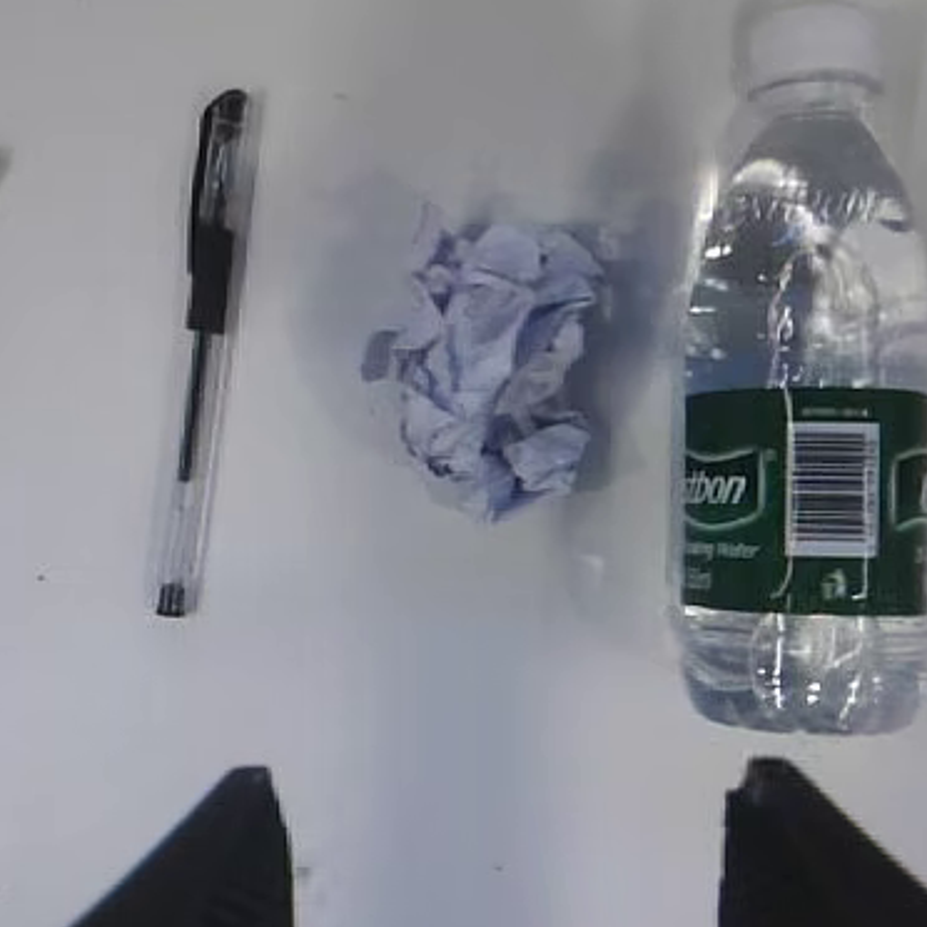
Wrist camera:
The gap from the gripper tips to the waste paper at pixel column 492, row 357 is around 18.6 cm.
